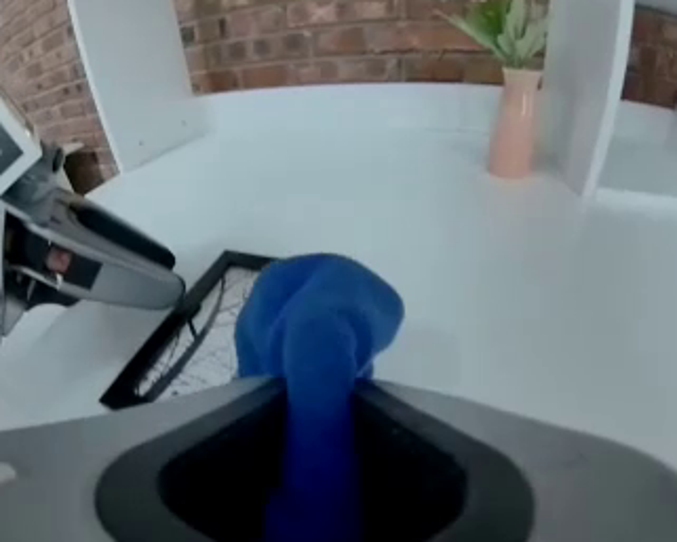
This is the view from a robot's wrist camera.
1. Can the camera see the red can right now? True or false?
false
